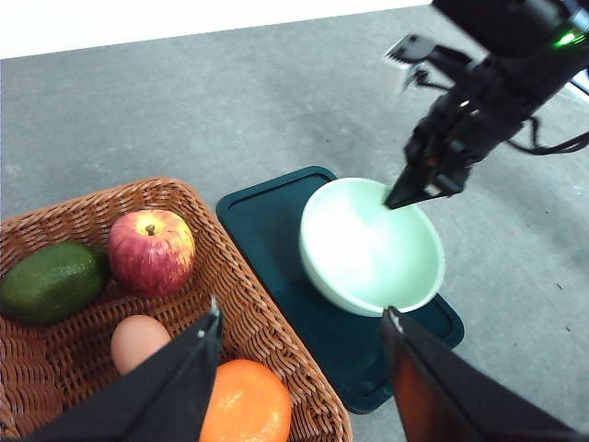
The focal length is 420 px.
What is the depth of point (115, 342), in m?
0.321
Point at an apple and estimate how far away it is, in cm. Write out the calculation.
Position in the image: (150, 239)
Opposite edges: (151, 209), (151, 296)
Apparent span = 296 - 209 = 87 px
Physical span ~ 7.6 cm
Depth = focal length * physical span / apparent span = 420 * 7.6 / 87 = 36.7 cm
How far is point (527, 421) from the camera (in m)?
0.073
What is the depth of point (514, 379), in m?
0.425
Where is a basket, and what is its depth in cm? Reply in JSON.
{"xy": [53, 366], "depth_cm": 33.1}
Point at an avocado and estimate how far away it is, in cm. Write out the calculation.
Position in the image: (53, 283)
Opposite edges: (37, 251), (69, 315)
Apparent span = sqrt((69 - 37)**2 + (315 - 251)**2) = 72 px
Physical span ~ 5.7 cm
Depth = focal length * physical span / apparent span = 420 * 5.7 / 72 = 33.2 cm
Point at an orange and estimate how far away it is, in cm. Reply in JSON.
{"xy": [248, 410], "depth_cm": 28.8}
